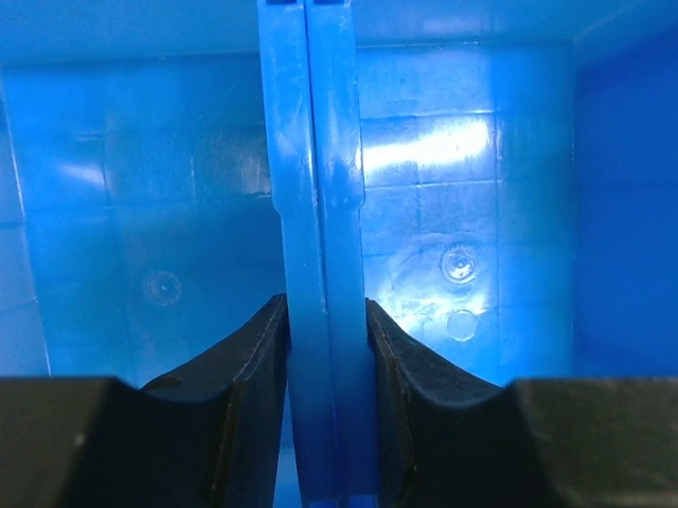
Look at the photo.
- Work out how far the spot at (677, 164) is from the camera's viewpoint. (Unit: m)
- approx. 0.16 m
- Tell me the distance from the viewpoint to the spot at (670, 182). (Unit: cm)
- approx. 16 cm
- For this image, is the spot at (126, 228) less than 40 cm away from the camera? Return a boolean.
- true
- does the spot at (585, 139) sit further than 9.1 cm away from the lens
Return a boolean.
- true
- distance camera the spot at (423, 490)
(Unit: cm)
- approx. 7 cm
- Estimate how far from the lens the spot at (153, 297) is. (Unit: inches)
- approx. 8 in
